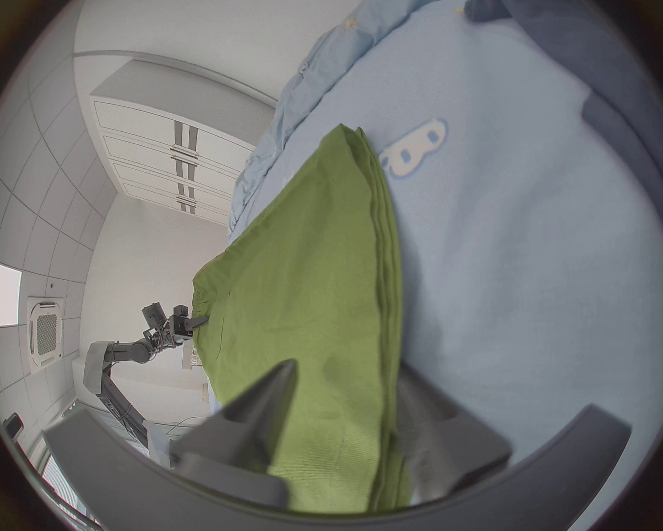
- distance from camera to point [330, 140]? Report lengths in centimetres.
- 11.6 cm
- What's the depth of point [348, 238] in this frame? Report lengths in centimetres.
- 11.1 cm
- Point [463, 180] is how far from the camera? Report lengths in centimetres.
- 6.4 cm
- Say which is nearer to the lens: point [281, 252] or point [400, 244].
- Point [400, 244]
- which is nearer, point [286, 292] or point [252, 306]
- Point [286, 292]
